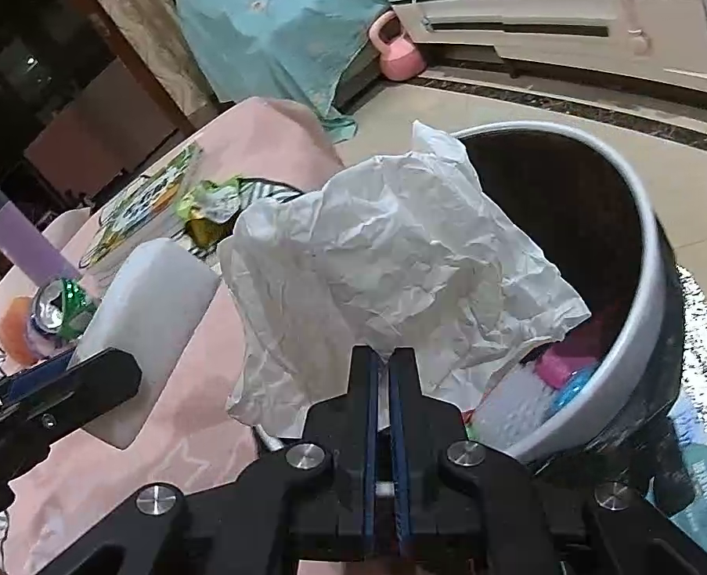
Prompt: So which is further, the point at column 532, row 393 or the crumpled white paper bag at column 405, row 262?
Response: the point at column 532, row 393

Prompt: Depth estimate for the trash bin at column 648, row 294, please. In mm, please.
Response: 135 millimeters

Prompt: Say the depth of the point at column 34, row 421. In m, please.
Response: 0.123 meters

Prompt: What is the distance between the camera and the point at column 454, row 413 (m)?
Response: 0.098 meters

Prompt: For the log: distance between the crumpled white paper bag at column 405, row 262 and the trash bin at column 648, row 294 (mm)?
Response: 81 millimeters

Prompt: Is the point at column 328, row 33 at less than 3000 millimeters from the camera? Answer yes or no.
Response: yes

